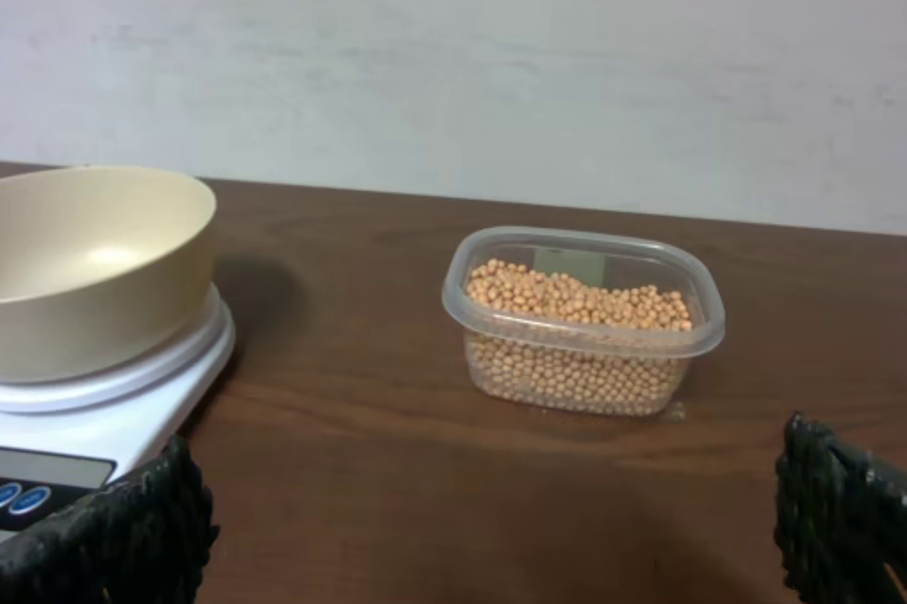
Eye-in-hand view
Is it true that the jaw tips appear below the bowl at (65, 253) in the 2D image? yes
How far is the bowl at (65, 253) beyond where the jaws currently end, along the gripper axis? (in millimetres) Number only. 273
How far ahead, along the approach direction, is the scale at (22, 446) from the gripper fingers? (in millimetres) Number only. 148
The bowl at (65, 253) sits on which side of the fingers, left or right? left
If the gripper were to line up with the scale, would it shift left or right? left
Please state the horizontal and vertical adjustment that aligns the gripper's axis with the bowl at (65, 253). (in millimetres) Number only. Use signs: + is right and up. -270, -65
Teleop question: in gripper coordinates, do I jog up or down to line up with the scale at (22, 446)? down
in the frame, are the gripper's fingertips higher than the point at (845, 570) yes
